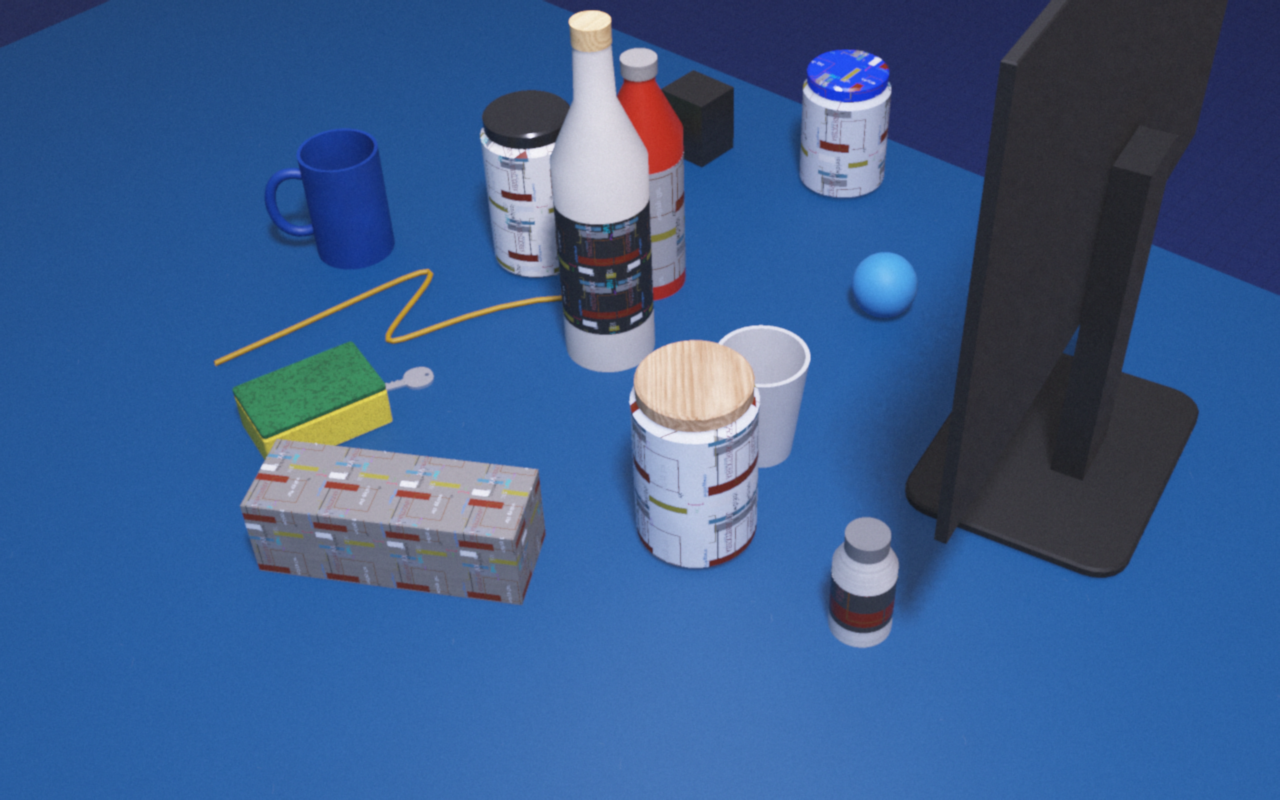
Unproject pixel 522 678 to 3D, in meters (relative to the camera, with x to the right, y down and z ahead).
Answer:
(-0.080, 0.189, 1.011)

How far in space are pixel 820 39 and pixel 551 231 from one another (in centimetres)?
187.9

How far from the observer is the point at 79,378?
1.26 metres

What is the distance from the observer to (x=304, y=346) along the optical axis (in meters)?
1.28

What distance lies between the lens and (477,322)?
4.270 ft

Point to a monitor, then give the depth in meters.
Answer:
(1065, 275), 0.939 meters

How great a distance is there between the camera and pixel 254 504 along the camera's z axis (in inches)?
41.21

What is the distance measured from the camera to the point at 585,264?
1.18 meters

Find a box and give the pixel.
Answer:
[396, 520]

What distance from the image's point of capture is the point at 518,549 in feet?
3.38

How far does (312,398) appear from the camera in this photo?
117.2 centimetres

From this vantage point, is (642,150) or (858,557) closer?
(858,557)

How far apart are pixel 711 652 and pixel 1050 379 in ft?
1.26

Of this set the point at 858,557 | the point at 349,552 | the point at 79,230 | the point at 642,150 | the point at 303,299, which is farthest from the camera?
the point at 79,230

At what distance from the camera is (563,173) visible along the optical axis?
1129mm

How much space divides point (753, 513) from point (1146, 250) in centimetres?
32.6

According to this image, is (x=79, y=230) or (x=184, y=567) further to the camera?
(x=79, y=230)

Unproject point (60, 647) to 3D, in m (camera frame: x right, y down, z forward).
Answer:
(-0.406, 0.174, 1.046)

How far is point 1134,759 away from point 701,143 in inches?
29.13
